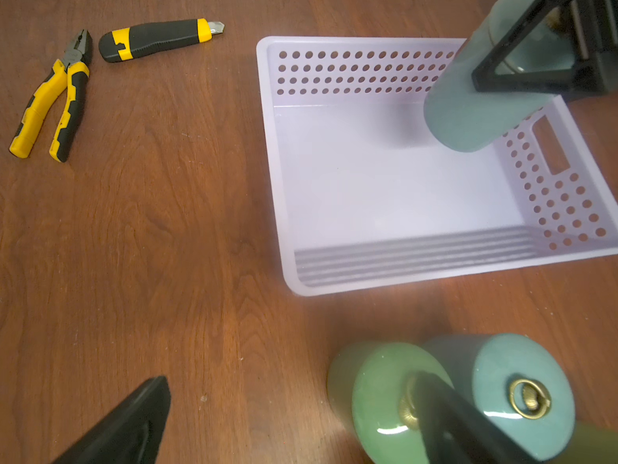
Q1. how big is the utility knife at 157,38 lengthwise
(Unit: cm) Leave out the unit.
A1. 15.5

Q2. Please tell me the depth of the grey-green tea canister at 460,113 as seen from the camera. (Unit: cm) Leave out the unit.
A2. 23.0

